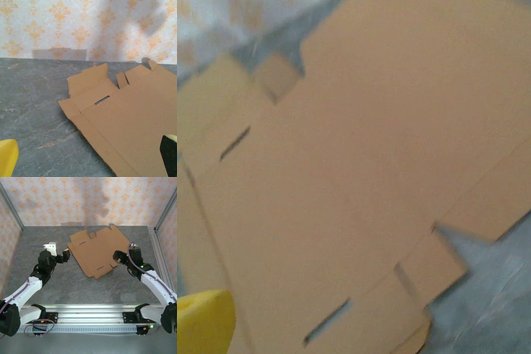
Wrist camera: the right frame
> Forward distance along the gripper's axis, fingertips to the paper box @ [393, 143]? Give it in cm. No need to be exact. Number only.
24
